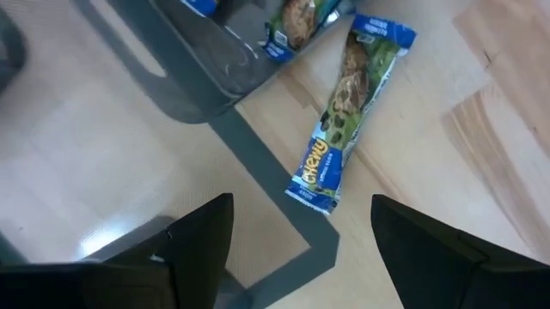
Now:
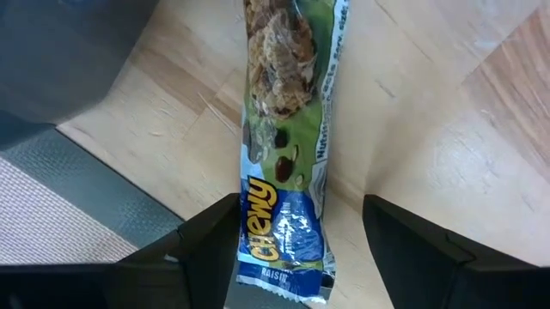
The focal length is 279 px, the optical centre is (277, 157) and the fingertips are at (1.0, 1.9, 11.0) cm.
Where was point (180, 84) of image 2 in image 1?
[299, 93]
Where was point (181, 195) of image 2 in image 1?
[276, 140]
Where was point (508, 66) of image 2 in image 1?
[463, 115]
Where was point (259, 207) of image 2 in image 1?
[316, 153]
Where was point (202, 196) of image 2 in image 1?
[285, 142]
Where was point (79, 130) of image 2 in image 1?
[242, 106]
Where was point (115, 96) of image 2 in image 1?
[265, 92]
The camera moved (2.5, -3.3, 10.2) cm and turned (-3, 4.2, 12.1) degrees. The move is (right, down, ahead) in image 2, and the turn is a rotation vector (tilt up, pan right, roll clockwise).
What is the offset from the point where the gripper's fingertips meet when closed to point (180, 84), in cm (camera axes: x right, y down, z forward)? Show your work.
Match in image 1: (299, 93)
Lens distortion: small
Without the rotation = (299, 93) rotated by (3, -4.2, -12.1) degrees = (263, 77)
Shift in x = 263 - 180 = 83 px
Pixels from centre = 263 - 277 = -14 px
Depth = (focal length × move right - pixels from centre × move ahead) / shift = (279 × 2.5 - (-14) × 10.2) / 83 = (697.5 - (-142.8)) / 83 = 840.3 / 83 = 10.1 cm
Right of the camera = (x - centre x) × depth / focal length = (180 - 277) × 10.1 / 279 = -3.5 cm
Down from the camera = (y - centre y) × depth / focal length = (84 - 157) × 10.1 / 279 = -2.6 cm
From the fingertips = (right, down, depth) - fingertips = (-3.5, -2.6, 10.1) - (1.0, 1.9, 11.0) = (-4.5, -4.5, -0.9) cm
Between the fingers? no
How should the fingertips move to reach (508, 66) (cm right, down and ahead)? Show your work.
Match in image 1: (463, 115)
Lens distortion: small
Without the rotation = (463, 115) rotated by (3, -4.2, -12.1) degrees = (423, 67)
Shift in x = 423 - 508 = -85 px
Pixels from centre = 423 - 277 = 146 px
Depth = (focal length × move right - pixels from centre × move ahead) / shift = (279 × 2.5 - 146 × 10.2) / (-85) = (697.5 - 1489.2) / (-85) = -791.7 / (-85) = 9.3 cm
Right of the camera = (x - centre x) × depth / focal length = (508 - 277) × 9.3 / 279 = 7.7 cm
Down from the camera = (y - centre y) × depth / focal length = (66 - 157) × 9.3 / 279 = -3.0 cm
From the fingertips = (right, down, depth) - fingertips = (7.7, -3.0, 9.3) - (1.0, 1.9, 11.0) = (6.7, -4.9, -1.7) cm
Between the fingers? no
